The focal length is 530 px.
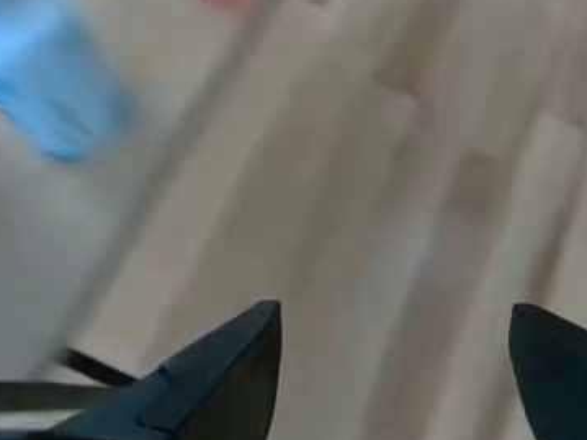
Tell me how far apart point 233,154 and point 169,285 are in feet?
0.32

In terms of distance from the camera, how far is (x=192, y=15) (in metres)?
0.23

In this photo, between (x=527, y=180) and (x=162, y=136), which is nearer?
(x=162, y=136)

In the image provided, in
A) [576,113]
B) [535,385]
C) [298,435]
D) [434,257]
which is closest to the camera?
[535,385]

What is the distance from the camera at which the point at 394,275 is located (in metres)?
0.34

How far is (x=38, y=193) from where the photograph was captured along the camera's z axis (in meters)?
0.21

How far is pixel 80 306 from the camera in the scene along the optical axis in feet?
0.64

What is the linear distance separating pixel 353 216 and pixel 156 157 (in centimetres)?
17.3

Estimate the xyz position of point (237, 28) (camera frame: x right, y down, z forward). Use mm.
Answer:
(-22, -79, 227)

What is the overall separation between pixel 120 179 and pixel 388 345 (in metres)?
0.20

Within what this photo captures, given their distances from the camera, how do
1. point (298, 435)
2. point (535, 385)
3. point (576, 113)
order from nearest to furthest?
point (535, 385) < point (298, 435) < point (576, 113)

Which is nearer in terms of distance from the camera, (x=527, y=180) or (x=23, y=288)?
(x=23, y=288)

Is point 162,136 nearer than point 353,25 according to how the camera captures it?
Yes

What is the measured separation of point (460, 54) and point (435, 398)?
250mm

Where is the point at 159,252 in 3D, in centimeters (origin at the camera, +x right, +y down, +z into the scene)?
(-8.5, 2.1, 35.4)

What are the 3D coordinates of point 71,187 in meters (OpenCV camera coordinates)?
(-0.082, -0.012, 0.208)

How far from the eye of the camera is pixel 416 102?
38.0cm

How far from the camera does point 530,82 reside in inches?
14.99

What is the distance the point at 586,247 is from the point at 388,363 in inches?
6.22

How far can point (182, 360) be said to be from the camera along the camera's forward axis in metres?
0.08

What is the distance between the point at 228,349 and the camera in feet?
0.27

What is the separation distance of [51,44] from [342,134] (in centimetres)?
23.7

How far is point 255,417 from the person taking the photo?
0.09 meters
